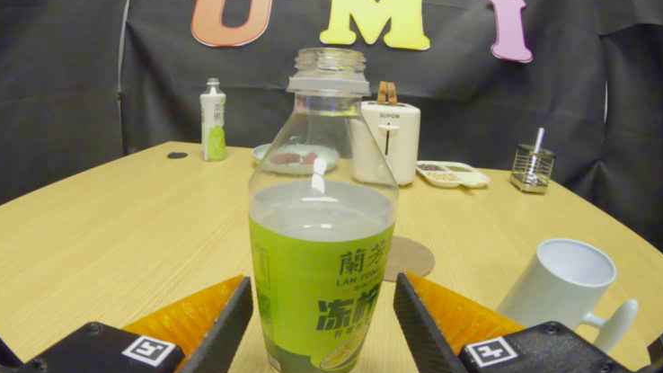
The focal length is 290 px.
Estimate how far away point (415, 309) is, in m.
0.108
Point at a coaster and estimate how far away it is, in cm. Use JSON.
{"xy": [411, 257], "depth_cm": 29.8}
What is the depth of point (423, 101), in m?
0.803
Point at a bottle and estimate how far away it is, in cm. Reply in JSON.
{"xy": [322, 210], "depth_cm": 10.4}
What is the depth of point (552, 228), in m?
0.347
